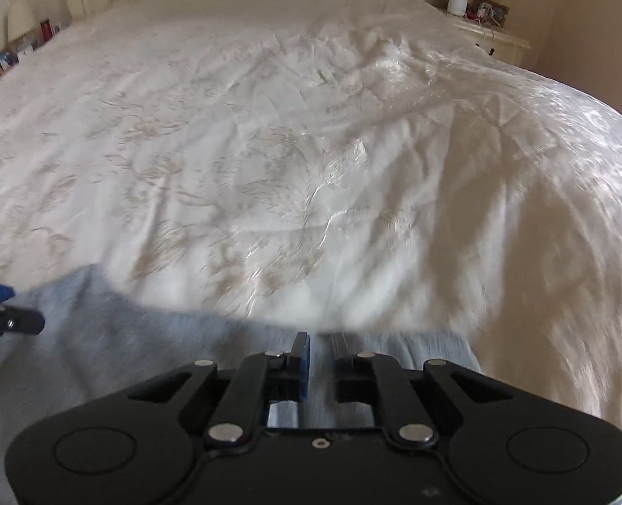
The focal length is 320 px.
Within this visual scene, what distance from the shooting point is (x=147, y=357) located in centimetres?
19.0

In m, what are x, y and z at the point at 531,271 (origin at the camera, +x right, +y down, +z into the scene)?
(0.190, 0.014, 0.232)

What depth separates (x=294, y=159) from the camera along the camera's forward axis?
0.310 m

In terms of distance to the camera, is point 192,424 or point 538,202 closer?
point 192,424

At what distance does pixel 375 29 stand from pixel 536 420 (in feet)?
2.592

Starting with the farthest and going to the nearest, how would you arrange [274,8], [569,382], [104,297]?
[274,8], [104,297], [569,382]

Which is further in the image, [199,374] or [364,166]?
[364,166]

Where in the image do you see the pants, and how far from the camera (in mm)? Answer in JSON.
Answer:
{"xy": [149, 345], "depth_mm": 196}

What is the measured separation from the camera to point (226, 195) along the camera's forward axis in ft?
0.904

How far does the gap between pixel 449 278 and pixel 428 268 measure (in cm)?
1.8

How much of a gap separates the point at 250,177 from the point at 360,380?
0.234 meters

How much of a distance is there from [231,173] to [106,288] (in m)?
0.153

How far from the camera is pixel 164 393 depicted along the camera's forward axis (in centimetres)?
7.1

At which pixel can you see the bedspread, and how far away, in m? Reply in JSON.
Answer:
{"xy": [314, 149], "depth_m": 0.322}

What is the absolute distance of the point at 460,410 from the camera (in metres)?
0.059

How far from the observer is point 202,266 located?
9.22 inches

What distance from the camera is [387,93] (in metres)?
0.402

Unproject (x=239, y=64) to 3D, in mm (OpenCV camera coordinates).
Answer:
(-123, -322, 476)

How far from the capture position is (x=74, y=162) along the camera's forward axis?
331 mm
